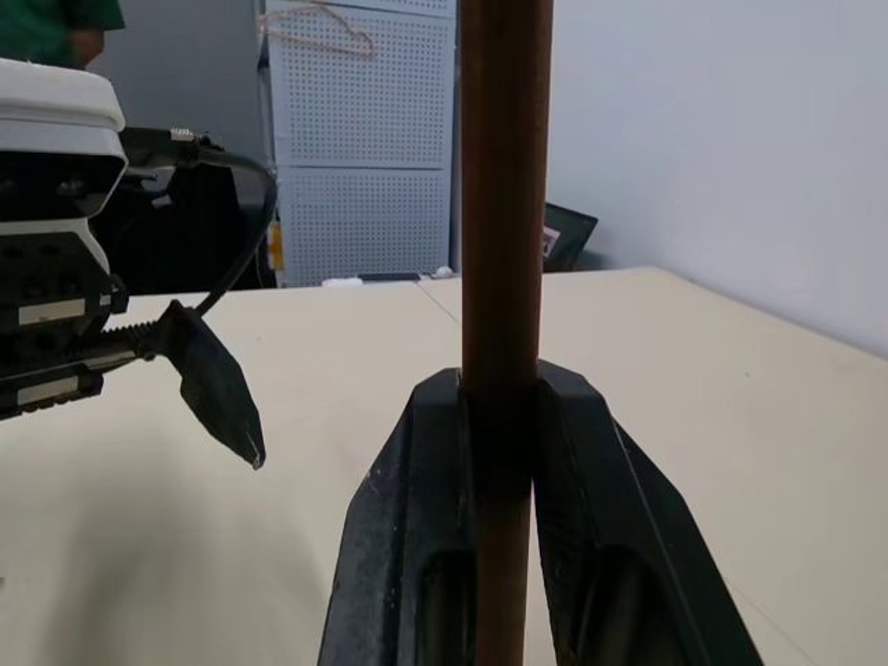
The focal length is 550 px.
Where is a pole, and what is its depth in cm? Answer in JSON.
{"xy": [504, 33], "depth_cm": 6.8}
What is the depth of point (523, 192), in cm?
7.3
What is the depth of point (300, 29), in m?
1.202
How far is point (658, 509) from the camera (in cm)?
6.4
